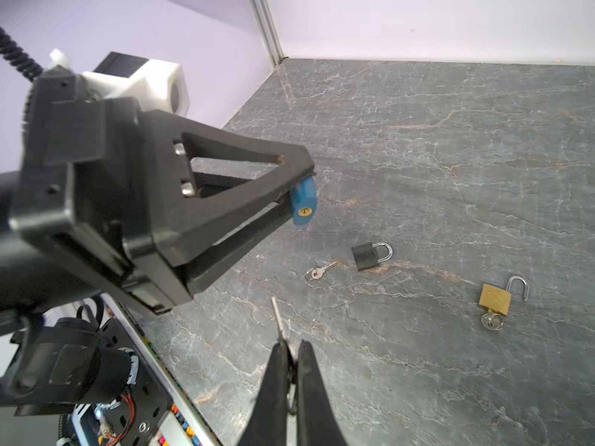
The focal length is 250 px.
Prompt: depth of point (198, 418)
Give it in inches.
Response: 12.6 in

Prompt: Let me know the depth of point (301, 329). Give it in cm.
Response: 33.2 cm

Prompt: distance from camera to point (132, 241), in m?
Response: 0.081 m

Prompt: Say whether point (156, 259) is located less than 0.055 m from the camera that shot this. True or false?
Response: False

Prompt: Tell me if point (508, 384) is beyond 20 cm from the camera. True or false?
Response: True

